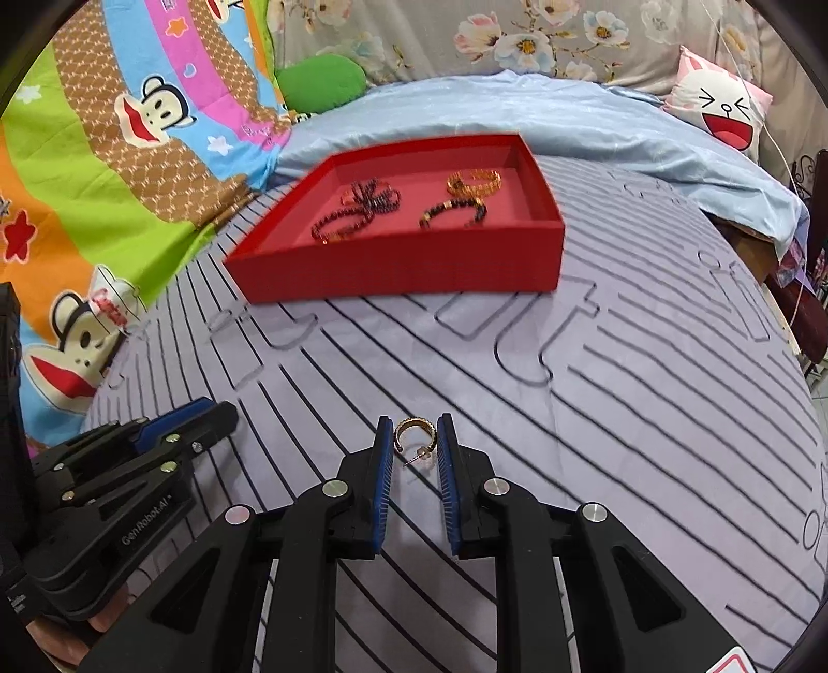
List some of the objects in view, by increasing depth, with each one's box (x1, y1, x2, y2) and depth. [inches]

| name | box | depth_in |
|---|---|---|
| red box | [224, 134, 565, 304] | 6.6 |
| black beaded bracelet | [419, 197, 487, 228] | 10.8 |
| black beaded bracelet | [311, 206, 374, 244] | 11.7 |
| black beaded bracelet | [341, 178, 401, 214] | 11.9 |

